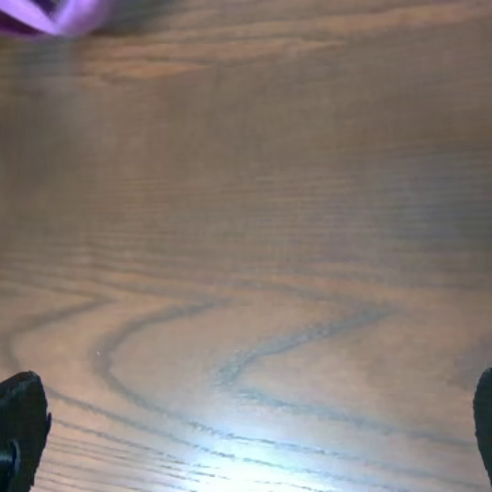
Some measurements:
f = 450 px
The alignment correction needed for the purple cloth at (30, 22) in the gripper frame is 0.175 meters to the left and 0.086 meters up.
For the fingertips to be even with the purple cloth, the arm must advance 0.309 meters.
